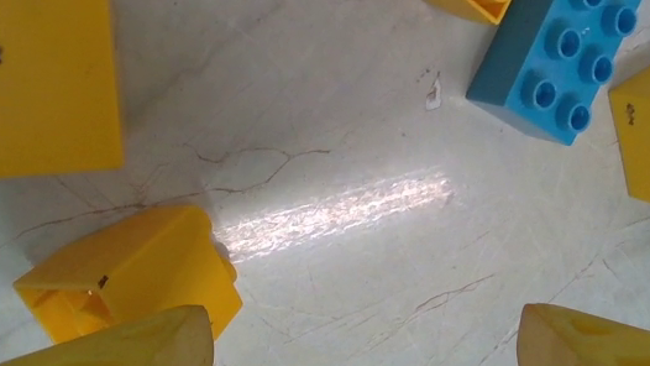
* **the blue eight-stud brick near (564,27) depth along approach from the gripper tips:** 7 cm
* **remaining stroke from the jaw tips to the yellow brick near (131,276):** 1 cm
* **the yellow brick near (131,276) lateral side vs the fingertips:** left
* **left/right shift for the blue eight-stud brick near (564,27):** 6 cm right
